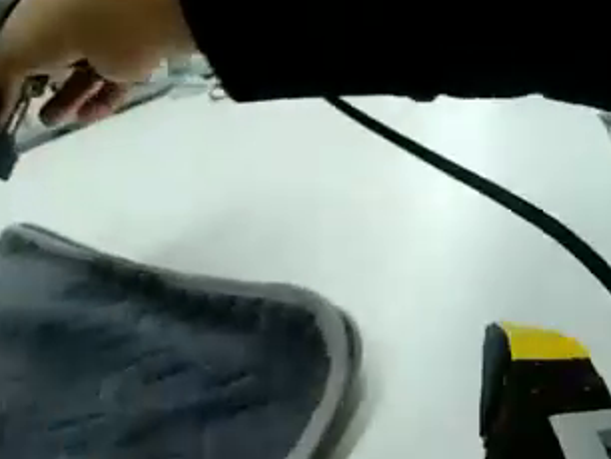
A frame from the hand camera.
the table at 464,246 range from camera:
25.1 centimeters.
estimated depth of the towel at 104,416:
15.8 centimeters.
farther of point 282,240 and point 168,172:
Point 168,172.
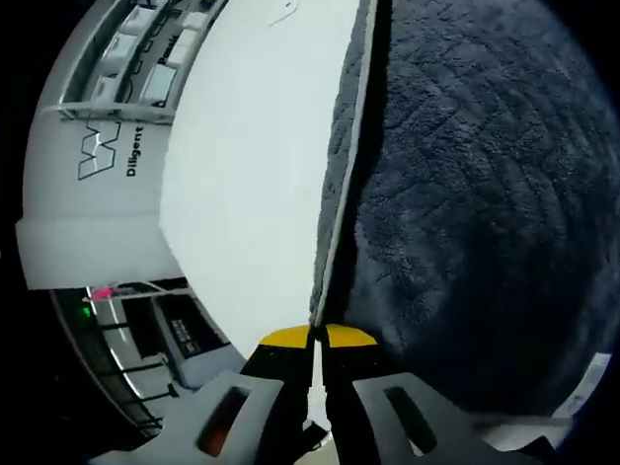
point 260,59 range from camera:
20.2 centimeters.
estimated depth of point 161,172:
182.6 centimeters.
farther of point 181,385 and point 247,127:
Point 181,385.
